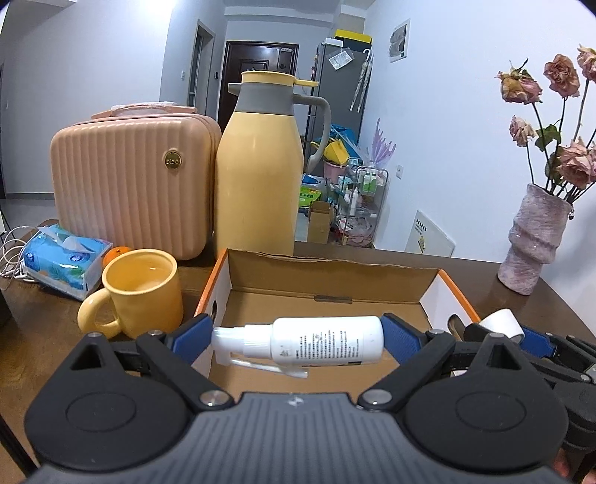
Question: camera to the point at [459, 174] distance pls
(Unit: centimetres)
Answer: 109.6

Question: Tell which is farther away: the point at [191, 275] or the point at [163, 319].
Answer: point at [191, 275]

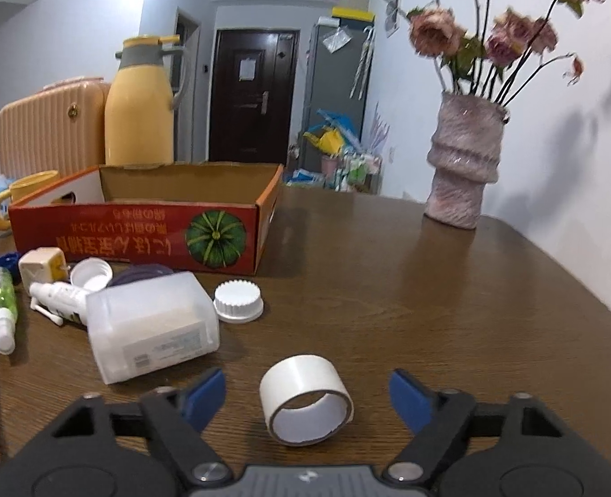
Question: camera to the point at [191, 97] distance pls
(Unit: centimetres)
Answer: 379.5

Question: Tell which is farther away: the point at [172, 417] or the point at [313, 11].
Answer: point at [313, 11]

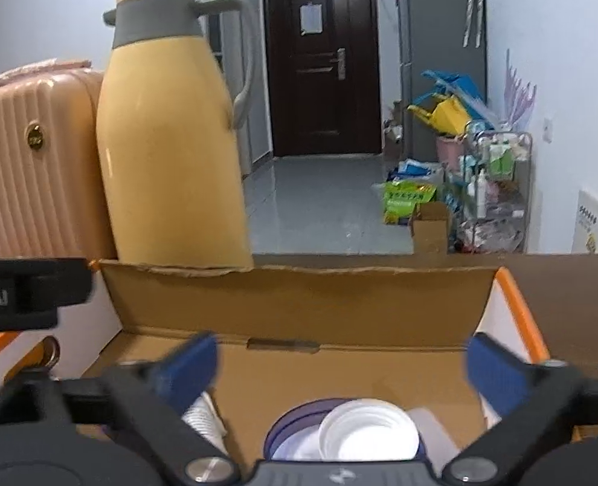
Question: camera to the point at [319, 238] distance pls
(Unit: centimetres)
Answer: 272.8

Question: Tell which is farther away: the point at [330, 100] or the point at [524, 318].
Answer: point at [330, 100]

